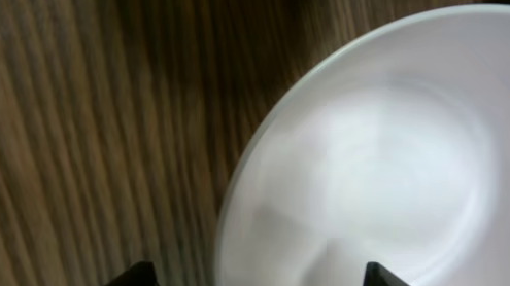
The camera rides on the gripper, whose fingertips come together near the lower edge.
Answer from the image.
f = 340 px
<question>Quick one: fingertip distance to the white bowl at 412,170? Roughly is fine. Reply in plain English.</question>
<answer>The gap between the jaw tips and the white bowl at 412,170 is about 3 inches.</answer>
